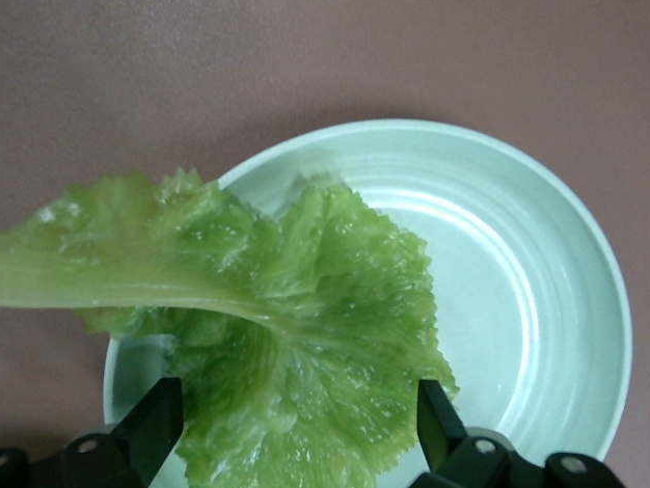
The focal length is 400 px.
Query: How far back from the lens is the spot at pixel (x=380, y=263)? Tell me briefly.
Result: Looks like 5.5 inches.
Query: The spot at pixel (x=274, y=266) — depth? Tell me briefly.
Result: It's 5.0 inches away.
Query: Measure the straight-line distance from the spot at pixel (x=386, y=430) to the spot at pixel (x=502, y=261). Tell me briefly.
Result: About 3.3 inches, straight-line.
